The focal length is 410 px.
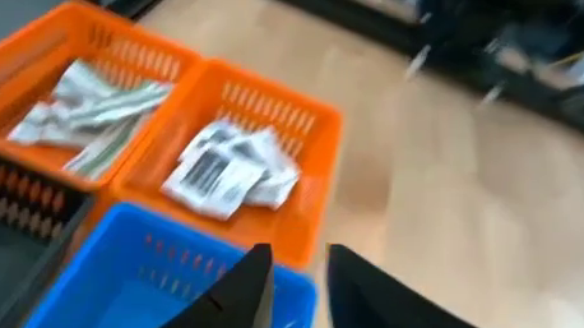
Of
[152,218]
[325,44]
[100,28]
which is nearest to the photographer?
[152,218]

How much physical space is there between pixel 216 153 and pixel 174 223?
0.101 meters

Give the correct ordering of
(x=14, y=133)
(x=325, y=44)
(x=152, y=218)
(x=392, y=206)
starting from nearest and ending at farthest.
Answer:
(x=152, y=218) < (x=14, y=133) < (x=392, y=206) < (x=325, y=44)

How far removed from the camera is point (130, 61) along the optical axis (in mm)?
320

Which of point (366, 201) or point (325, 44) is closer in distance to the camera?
point (366, 201)

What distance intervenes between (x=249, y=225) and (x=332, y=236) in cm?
6.5

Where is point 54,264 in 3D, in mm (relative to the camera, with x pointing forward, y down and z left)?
(180, 47, 111)

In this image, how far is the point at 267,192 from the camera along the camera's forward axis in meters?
0.301

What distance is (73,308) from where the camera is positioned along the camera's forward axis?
0.180 m

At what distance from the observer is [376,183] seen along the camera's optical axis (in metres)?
0.372

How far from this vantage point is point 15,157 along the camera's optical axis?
0.201m

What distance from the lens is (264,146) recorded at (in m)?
0.326

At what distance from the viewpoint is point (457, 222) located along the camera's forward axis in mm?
373

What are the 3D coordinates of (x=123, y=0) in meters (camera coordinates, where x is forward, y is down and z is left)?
(0.406, -0.162, 0.168)

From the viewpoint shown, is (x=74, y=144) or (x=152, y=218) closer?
(x=152, y=218)

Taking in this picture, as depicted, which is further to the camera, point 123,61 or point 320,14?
point 320,14

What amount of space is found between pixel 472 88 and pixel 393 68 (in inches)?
4.45

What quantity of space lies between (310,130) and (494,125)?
11.63 inches

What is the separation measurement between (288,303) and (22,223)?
0.159 meters

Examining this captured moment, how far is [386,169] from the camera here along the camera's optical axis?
391 mm

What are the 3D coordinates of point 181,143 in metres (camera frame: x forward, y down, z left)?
(0.294, -0.015, 0.080)

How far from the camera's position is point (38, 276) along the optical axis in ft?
0.557

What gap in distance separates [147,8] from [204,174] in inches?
9.38
